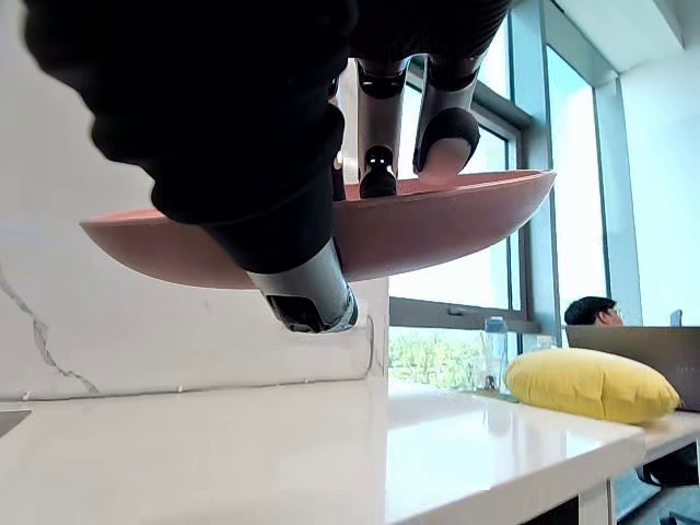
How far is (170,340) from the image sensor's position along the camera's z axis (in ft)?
1.686

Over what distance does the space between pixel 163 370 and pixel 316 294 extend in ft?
1.643

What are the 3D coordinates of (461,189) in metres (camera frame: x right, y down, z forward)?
(0.039, -0.028, 0.109)

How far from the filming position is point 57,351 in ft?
1.446

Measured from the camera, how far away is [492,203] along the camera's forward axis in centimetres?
11.5

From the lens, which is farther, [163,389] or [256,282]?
[163,389]

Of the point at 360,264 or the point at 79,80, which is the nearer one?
the point at 79,80

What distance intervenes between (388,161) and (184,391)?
49.5 centimetres

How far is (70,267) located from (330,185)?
1.746 feet

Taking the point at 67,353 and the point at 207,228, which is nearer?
the point at 207,228

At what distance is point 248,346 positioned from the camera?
57.7 cm

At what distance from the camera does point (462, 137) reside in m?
0.131

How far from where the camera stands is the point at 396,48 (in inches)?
3.33

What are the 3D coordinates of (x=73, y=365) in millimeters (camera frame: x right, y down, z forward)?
(-366, 124, 448)

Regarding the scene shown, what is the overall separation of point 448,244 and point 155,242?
9.9 centimetres

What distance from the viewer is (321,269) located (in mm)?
96

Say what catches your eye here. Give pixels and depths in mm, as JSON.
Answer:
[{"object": "plate", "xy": [438, 224], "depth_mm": 112}]

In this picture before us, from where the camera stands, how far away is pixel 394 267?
0.403 ft
